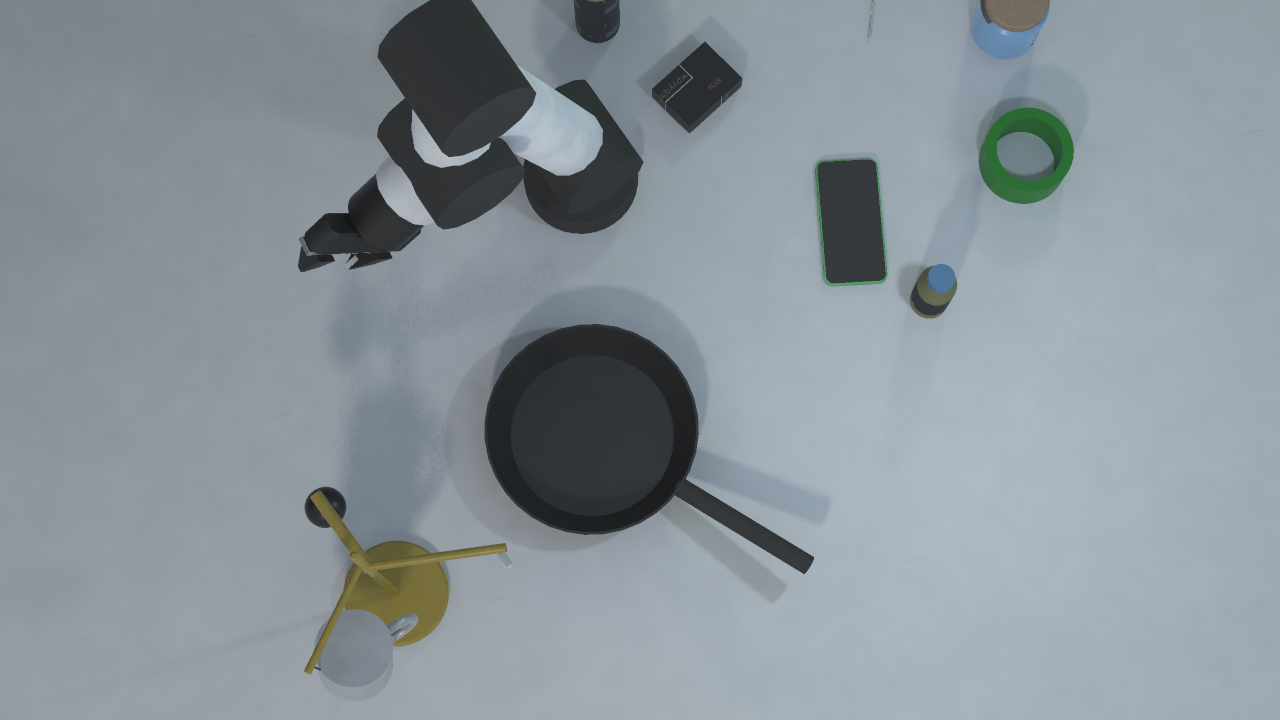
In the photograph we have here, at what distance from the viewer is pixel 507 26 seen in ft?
7.846

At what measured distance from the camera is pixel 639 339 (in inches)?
89.06

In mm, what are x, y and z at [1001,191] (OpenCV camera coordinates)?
(420, -196, 2325)

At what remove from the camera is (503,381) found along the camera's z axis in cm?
225.5

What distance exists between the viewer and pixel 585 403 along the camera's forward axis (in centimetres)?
228.6

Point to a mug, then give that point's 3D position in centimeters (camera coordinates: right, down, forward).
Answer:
[360, 653], at (-27.7, 29.1, 198.6)

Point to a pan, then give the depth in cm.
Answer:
[603, 437], 227.7 cm

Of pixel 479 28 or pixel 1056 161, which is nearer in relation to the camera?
pixel 479 28

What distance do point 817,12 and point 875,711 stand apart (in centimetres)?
82.6

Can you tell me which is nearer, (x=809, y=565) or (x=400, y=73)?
(x=400, y=73)

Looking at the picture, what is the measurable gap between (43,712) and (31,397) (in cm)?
35.7

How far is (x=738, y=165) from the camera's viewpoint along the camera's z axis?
2353 millimetres

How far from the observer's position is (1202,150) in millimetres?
2356

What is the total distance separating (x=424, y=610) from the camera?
87.57 inches

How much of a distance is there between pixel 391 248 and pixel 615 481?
0.418 m

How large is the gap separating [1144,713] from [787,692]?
1.295 feet

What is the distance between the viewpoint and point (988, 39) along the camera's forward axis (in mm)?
2341

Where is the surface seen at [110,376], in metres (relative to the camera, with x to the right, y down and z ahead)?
(-0.608, 0.019, 2.298)
